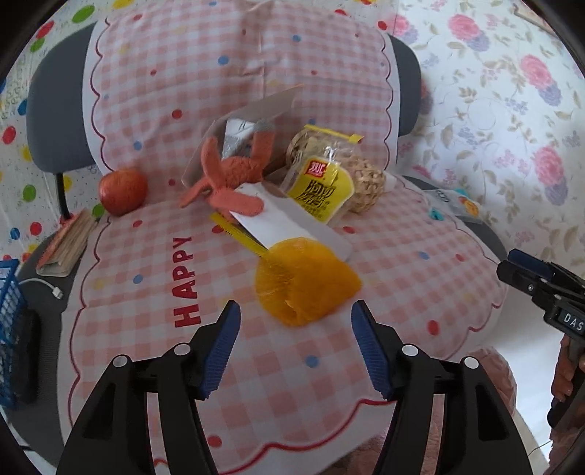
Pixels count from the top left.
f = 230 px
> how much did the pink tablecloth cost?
can't tell from a photo
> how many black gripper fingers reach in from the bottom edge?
there are two black fingers coming in from the bottom.
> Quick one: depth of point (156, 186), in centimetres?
30.6 cm.
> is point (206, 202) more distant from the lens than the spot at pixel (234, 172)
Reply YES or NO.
YES.
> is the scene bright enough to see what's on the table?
yes, it's well lit and the things on the table are easy to see.
